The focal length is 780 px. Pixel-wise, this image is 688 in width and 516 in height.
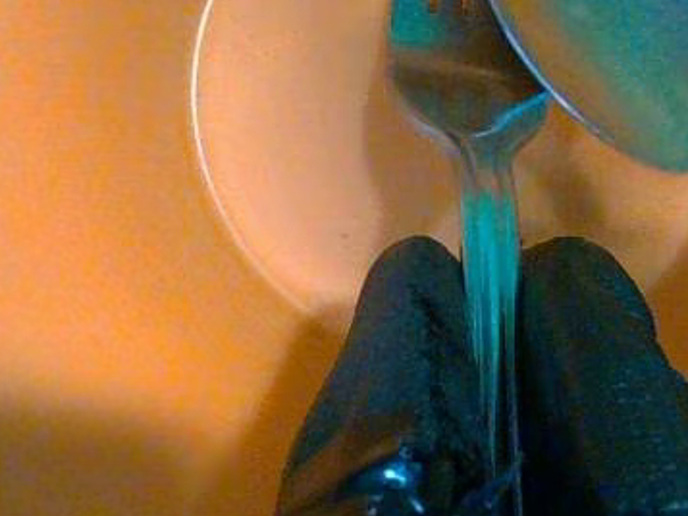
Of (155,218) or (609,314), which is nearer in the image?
(609,314)

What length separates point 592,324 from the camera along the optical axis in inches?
2.86

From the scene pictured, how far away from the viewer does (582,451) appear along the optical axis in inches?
2.49

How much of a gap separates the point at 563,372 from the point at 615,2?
0.213 feet

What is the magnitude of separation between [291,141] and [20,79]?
0.128 ft

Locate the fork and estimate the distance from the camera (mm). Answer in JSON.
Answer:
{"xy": [449, 60], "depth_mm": 116}

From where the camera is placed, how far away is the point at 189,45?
0.124 metres

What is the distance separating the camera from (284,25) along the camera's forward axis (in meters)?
0.123

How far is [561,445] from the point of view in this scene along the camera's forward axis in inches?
2.60

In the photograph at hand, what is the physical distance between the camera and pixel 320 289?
126mm

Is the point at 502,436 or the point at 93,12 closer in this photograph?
the point at 502,436

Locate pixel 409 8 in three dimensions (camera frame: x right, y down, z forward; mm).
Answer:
(10, -38, 118)

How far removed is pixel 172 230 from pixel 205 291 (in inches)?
0.42

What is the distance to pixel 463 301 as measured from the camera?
0.080m

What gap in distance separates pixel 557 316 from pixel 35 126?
0.264 feet

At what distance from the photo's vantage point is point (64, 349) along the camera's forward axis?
0.112 metres

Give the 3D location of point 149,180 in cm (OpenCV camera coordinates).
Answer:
(-2.9, -1.2, 12.3)
